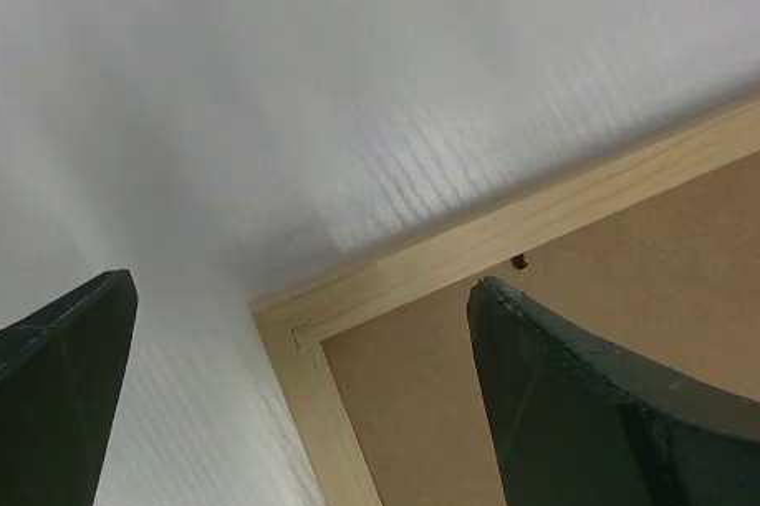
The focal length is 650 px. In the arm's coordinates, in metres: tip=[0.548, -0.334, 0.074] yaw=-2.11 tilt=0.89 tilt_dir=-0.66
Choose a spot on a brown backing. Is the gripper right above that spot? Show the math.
Brown backing: pixel (694, 276)
Going straight down, the gripper lands at: (276, 277)
Gap right in the image ≈ 0.135 m
Gap up in the image ≈ -0.002 m
Image right, in the arm's axes = (cos(yaw), sin(yaw)) = (cos(-2.11), sin(-2.11)) = (-0.513, -0.858)
Image up, in the arm's axes = (-sin(yaw), cos(yaw)) = (0.858, -0.513)
Move = gap right × image right + gap up × image up = 0.135 × (-0.513, -0.858) + (-0.002) × (0.858, -0.513) = (-0.071, -0.115) m
Goal = tip + move = (0.548, -0.334) + (-0.071, -0.115) = (0.477, -0.449) m
Distance to move = √((-0.071)² + (-0.115)²) = 0.135 m
Lined up (within 0.02 m)? 0.135 ≥ 0.02, so no
